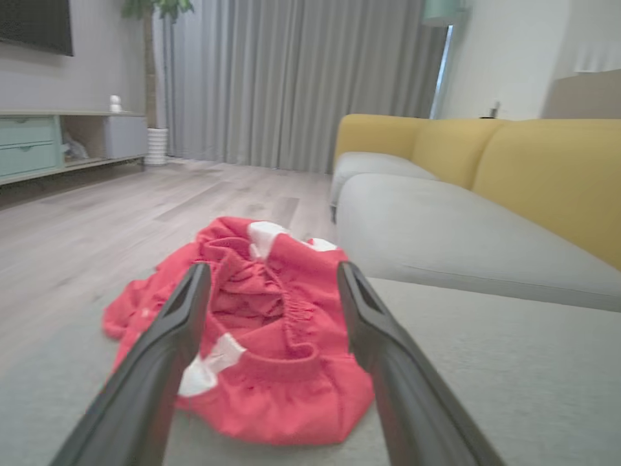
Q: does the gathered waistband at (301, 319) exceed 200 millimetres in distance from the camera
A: yes
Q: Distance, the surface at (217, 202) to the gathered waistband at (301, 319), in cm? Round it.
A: It's about 192 centimetres.
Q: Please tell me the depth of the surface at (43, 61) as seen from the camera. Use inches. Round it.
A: 76 inches.
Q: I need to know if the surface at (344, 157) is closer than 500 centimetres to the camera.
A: yes
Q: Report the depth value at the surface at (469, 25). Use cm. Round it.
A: Roughly 279 centimetres.
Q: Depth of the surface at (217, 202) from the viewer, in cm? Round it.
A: Looks like 207 centimetres.
